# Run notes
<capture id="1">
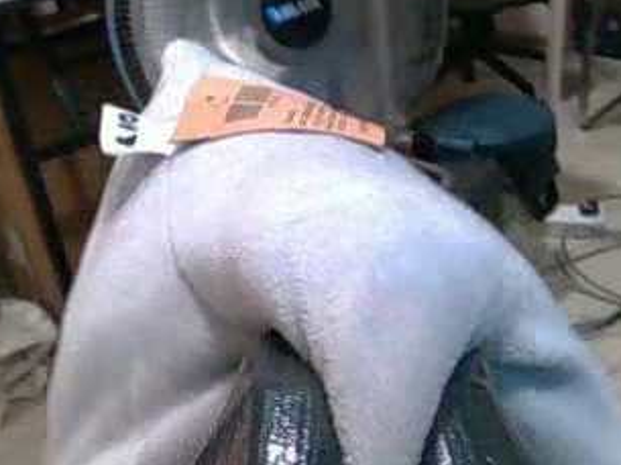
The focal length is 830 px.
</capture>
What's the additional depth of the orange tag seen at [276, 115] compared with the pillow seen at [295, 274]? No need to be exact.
7 cm.
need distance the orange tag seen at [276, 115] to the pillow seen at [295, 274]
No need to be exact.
7 cm.
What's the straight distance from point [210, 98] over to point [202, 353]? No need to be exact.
7 cm.
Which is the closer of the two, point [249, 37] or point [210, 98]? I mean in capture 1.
Point [210, 98].
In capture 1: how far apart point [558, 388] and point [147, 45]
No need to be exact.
92 cm.
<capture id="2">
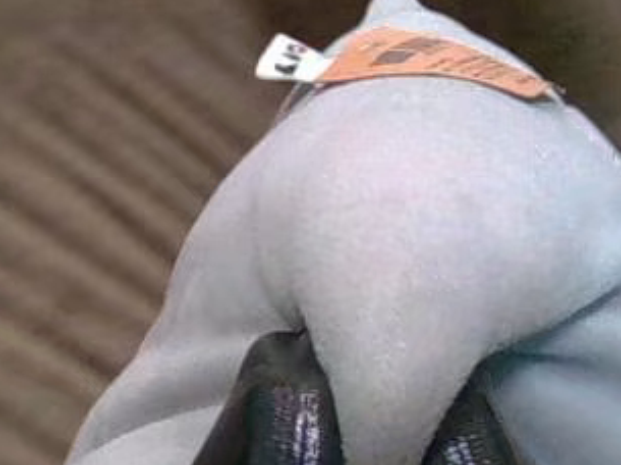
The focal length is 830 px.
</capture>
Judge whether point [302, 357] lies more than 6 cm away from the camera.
Yes.
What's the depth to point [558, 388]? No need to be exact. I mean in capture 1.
9 cm.
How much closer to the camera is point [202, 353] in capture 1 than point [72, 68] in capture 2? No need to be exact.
38 cm.
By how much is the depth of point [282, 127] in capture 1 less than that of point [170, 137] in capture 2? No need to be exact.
36 cm.
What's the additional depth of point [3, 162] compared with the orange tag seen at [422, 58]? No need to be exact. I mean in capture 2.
31 cm.
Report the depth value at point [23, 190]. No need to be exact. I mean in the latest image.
44 cm.
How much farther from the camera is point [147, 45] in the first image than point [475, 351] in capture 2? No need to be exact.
88 cm.
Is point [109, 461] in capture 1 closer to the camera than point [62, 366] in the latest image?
Yes.
